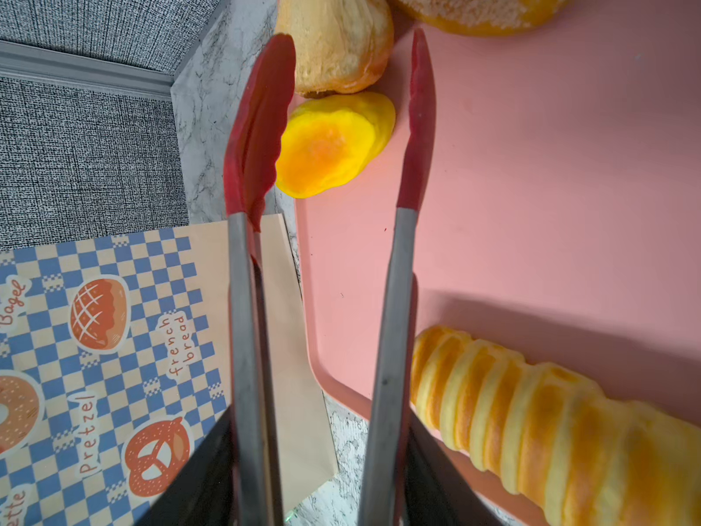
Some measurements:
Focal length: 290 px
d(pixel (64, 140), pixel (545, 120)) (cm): 73
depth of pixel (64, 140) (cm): 49
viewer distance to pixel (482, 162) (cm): 17
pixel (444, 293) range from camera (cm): 21
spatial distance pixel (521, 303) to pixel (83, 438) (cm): 31
